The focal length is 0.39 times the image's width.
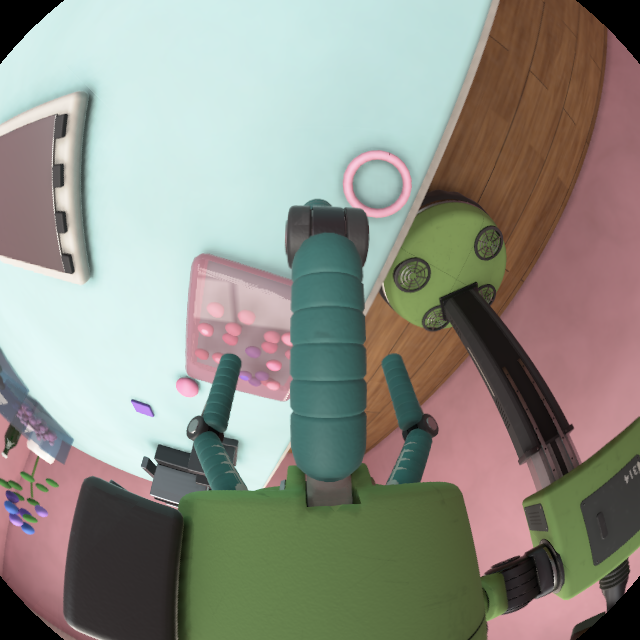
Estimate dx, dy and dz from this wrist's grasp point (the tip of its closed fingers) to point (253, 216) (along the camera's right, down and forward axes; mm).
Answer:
(-53, -89, 60)

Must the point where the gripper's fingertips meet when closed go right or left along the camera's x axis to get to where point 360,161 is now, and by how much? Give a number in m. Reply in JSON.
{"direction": "right", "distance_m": 0.034}

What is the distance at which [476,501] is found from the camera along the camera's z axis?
3.181ft

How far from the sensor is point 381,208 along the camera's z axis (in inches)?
7.34

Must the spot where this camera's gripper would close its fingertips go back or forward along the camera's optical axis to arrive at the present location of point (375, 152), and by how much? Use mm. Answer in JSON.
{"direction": "forward", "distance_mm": 23}

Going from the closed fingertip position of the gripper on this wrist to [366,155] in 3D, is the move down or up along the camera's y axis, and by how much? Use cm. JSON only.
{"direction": "up", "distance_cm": 12.6}

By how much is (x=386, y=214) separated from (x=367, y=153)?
5.3 cm

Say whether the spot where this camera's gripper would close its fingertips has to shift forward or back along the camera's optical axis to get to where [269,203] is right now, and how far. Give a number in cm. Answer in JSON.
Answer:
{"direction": "forward", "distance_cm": 5.4}

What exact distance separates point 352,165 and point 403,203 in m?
0.052

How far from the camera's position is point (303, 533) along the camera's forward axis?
2.7cm

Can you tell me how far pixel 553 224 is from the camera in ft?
2.778

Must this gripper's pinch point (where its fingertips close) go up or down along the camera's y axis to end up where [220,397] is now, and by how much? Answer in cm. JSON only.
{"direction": "down", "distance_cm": 3.8}

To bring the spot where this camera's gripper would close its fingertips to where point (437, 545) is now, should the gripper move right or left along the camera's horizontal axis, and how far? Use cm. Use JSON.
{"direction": "right", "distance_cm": 2.4}

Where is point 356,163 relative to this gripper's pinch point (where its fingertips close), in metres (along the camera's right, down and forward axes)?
(0.031, -0.120, 0.029)

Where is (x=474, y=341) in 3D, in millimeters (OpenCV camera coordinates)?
(488, 68, 673)

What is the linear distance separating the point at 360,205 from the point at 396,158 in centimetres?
5.0

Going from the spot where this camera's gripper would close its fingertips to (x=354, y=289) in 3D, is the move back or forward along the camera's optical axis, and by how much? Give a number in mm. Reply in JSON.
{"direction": "back", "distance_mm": 89}

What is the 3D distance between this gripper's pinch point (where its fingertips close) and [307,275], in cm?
9.0

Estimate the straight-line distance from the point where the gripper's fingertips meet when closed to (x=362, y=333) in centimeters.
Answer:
9.0

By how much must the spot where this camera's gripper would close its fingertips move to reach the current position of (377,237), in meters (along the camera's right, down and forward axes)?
(0.055, -0.075, 0.076)
